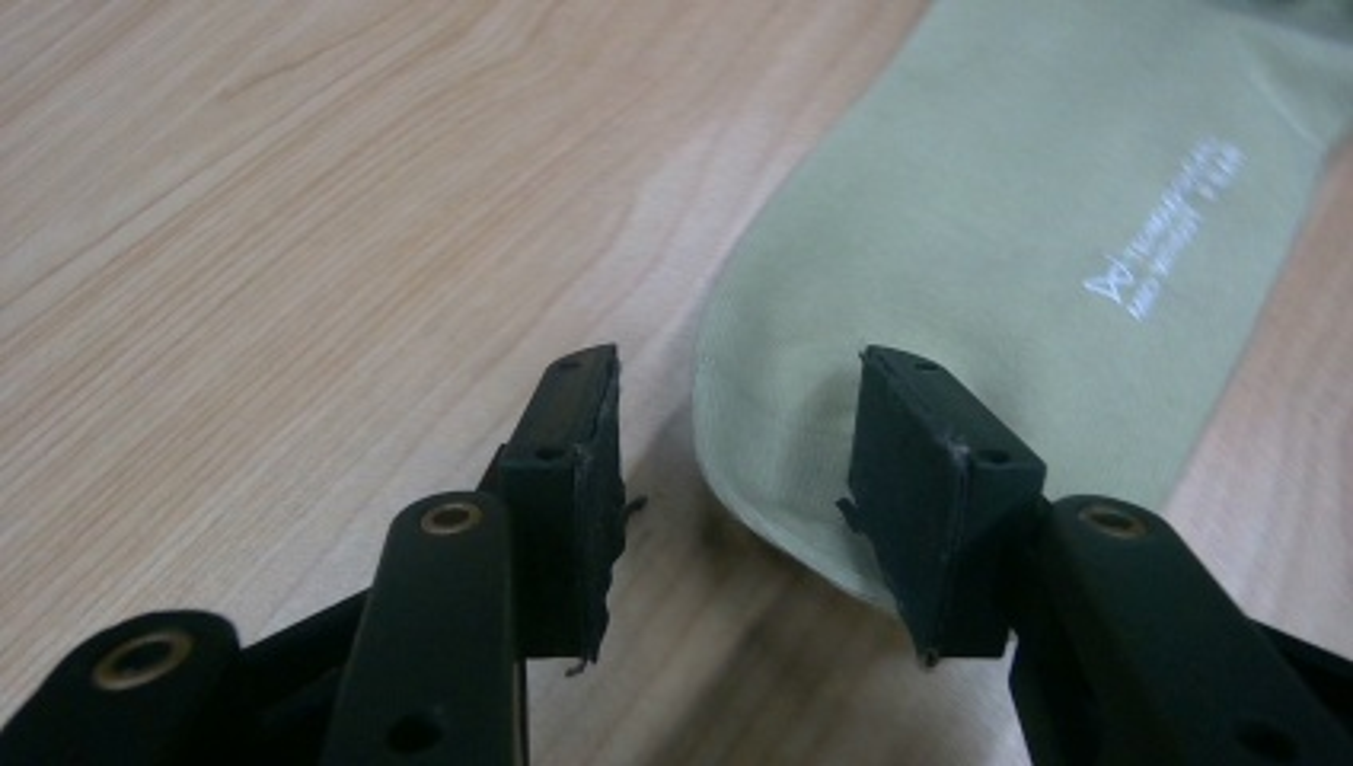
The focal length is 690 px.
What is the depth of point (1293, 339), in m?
0.113
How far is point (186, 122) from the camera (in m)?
0.155
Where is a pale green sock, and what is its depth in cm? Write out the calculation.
Pixel: (1032, 225)
Edges: (814, 156), (1234, 365)
Size in pixels = √((1234 − 814)² + (365 − 156)²) = 469 px
Real size ≈ 7.8 cm
Depth = focal length × real size ÷ size in pixels = 690 × 7.8 ÷ 469 = 11.5 cm
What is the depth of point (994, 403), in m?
0.096
